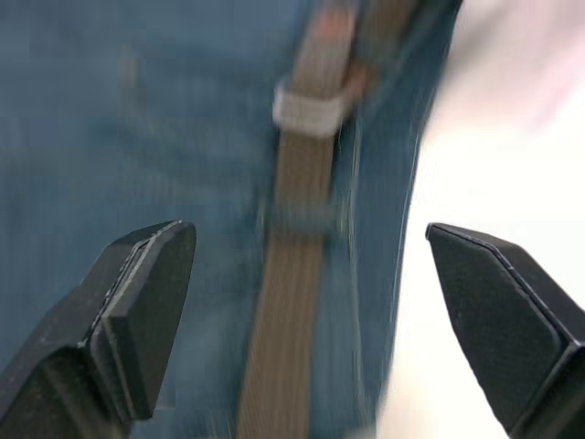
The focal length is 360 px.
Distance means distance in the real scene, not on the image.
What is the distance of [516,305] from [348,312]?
116 mm

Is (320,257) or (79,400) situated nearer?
(79,400)

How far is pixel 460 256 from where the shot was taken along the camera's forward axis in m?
0.085

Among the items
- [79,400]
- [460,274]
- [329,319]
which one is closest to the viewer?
[79,400]

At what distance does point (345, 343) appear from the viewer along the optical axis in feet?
0.562

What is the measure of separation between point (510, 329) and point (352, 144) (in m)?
0.155

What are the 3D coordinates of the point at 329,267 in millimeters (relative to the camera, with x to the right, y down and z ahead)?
(19, 24, 183)

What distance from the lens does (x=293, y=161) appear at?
0.195 metres

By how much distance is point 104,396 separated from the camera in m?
0.060

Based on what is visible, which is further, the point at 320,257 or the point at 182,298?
the point at 320,257

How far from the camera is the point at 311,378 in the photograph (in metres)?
0.162

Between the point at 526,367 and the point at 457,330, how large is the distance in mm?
23

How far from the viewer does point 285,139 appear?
198mm

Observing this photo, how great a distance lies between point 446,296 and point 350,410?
9.6cm

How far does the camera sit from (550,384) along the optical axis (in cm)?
5.9

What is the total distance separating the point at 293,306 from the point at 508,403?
0.364 feet

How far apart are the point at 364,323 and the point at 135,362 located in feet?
0.436

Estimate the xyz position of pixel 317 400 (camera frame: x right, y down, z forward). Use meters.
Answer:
(0.011, 0.081, 0.160)

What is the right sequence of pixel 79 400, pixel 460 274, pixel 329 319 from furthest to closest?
pixel 329 319 > pixel 460 274 > pixel 79 400

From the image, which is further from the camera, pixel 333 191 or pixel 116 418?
pixel 333 191

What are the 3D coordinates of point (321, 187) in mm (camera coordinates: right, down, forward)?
(15, -17, 192)

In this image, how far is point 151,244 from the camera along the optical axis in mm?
75

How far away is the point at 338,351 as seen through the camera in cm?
16.9
